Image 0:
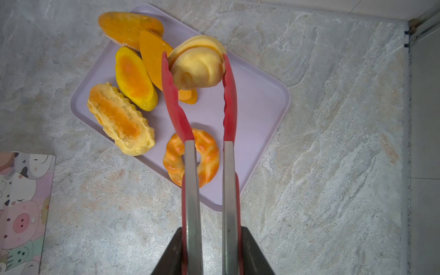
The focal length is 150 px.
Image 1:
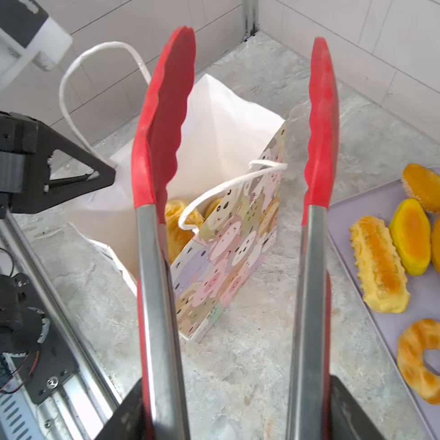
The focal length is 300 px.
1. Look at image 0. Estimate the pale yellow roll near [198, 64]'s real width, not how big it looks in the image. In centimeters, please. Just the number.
4.9
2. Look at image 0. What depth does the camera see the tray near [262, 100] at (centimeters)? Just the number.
31.3
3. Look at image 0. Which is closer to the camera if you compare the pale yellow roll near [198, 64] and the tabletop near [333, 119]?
pale yellow roll
